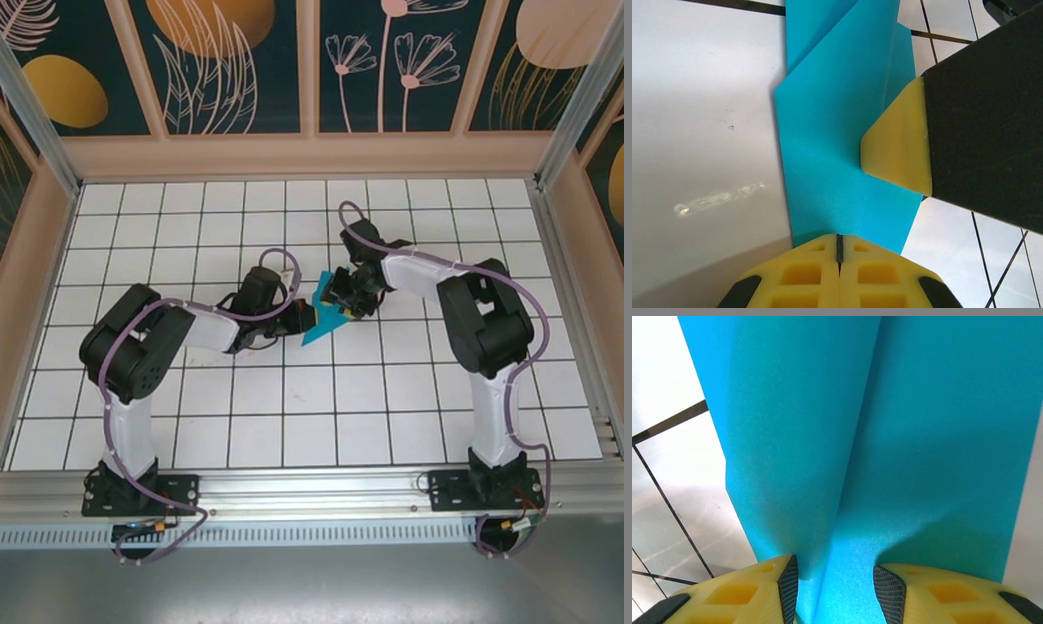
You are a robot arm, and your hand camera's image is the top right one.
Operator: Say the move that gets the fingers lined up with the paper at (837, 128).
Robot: Left by 0.001 m / up by 0.034 m.
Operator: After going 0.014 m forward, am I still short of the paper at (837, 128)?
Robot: Yep.
